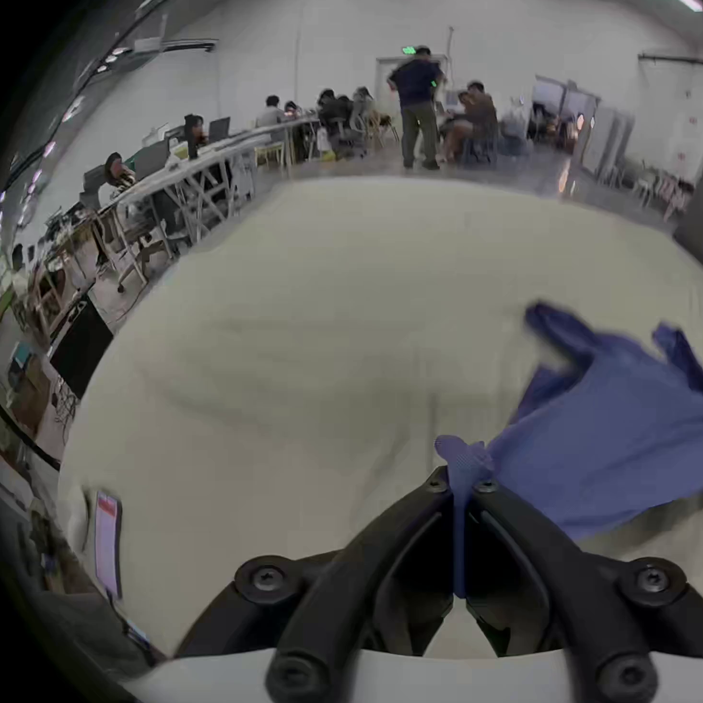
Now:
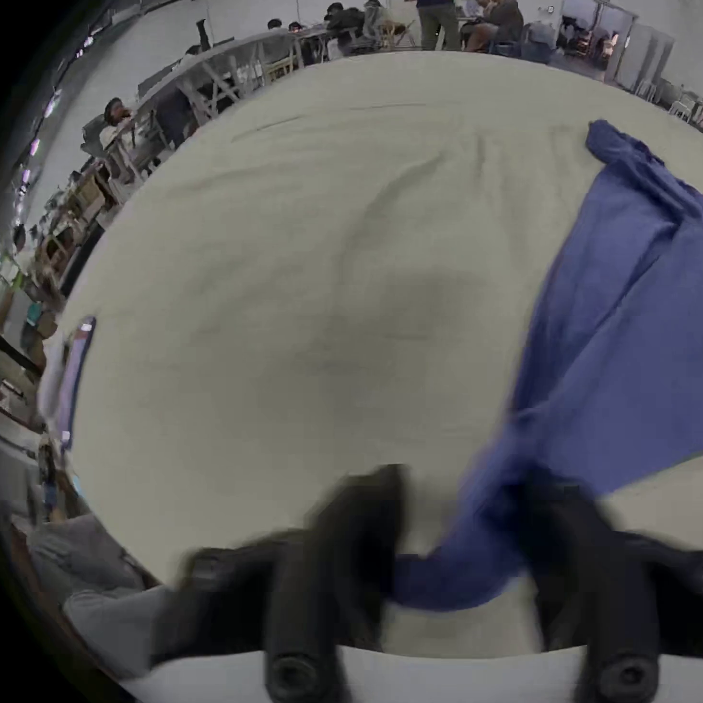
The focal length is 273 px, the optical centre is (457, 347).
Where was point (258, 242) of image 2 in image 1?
[272, 528]
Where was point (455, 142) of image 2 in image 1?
[411, 415]
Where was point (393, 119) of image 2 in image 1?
[357, 362]
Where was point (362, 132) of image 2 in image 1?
[330, 386]
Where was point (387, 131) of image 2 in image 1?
[352, 389]
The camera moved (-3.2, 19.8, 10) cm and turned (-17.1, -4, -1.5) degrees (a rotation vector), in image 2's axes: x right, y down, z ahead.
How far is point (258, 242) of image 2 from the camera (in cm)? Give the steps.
Match in image 1: (272, 528)
Lens distortion: too large to triangulate
Depth by eye ≈ 16.4 cm
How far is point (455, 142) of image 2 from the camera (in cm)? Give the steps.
Match in image 1: (411, 415)
Lens distortion: too large to triangulate
Depth by eye ≈ 23.5 cm
